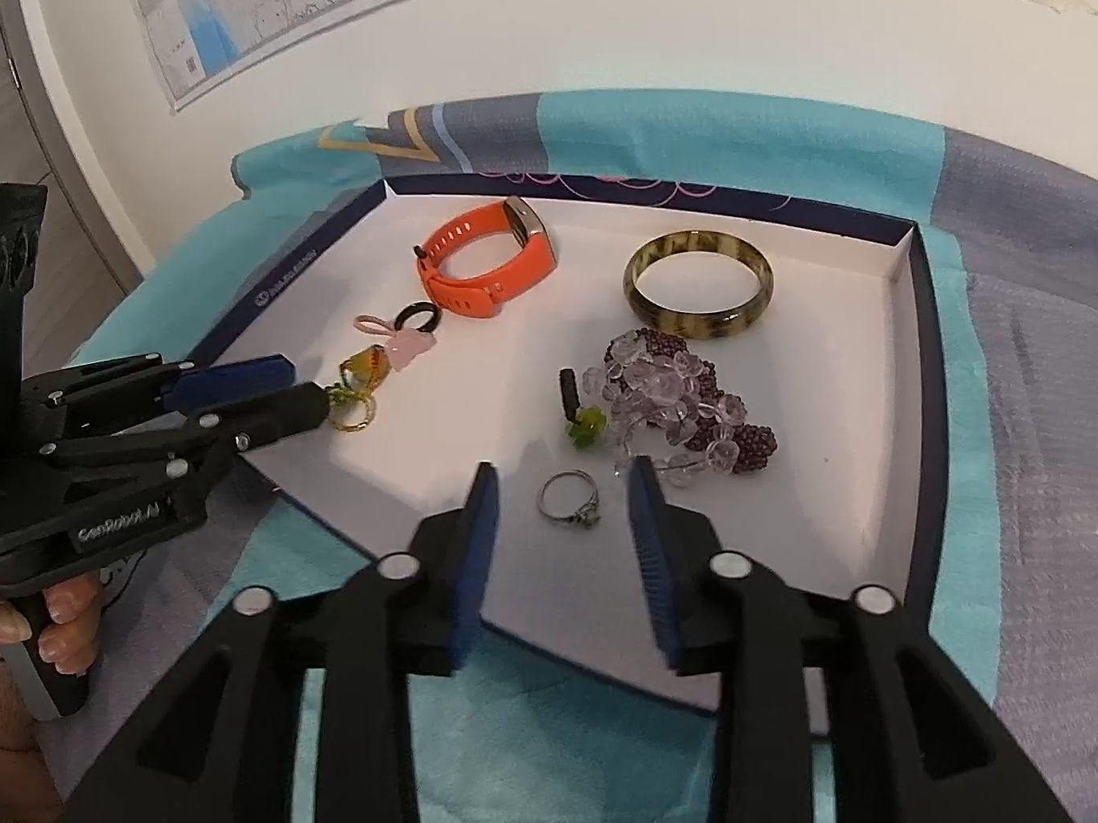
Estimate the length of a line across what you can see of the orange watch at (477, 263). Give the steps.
Actual size ~ 6.0 cm
Endpoints: (428, 298), (539, 219)
Size in the image = sqrt((539 - 428)**2 + (298 - 219)**2) = 136 px
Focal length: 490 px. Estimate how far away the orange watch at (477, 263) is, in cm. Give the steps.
Depth = focal length * actual size / size in the image = 490 * 6.0 / 136 = 21.6 cm
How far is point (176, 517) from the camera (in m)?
0.092
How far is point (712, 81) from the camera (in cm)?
25.0
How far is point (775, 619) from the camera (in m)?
0.061
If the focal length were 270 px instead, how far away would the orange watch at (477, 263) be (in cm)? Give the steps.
Depth = focal length * actual size / size in the image = 270 * 6.0 / 136 = 11.9 cm
